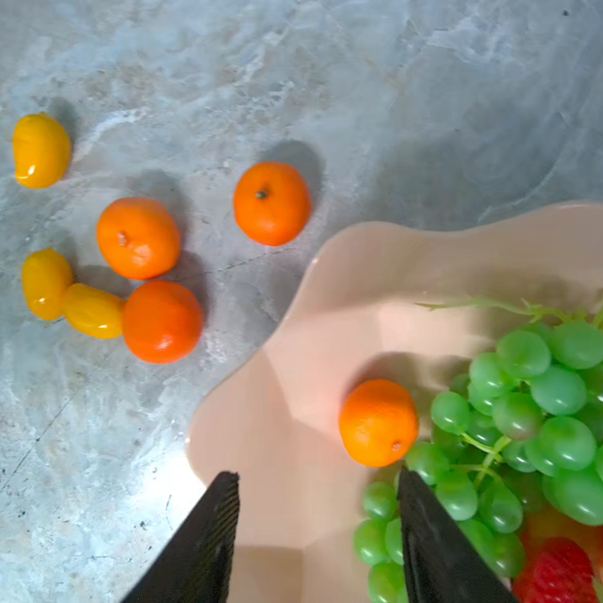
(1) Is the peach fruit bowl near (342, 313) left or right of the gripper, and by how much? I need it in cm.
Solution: right: 1.5 cm
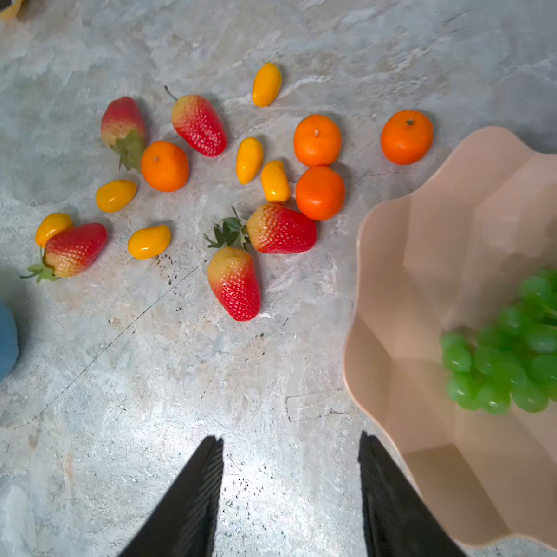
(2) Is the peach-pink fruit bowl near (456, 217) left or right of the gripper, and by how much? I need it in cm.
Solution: right: 13.3 cm
